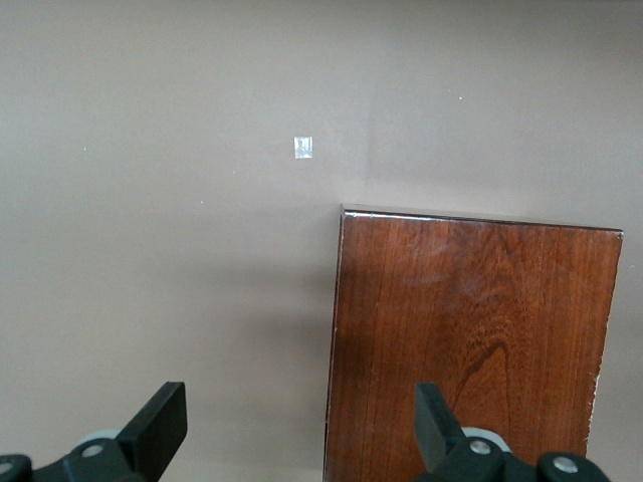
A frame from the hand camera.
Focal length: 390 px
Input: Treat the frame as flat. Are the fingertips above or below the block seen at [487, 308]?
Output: below
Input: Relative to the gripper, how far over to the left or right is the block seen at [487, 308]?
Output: right: 6.4 in
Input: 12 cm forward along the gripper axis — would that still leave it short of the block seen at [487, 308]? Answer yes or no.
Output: yes
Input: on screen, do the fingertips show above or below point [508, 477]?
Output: above
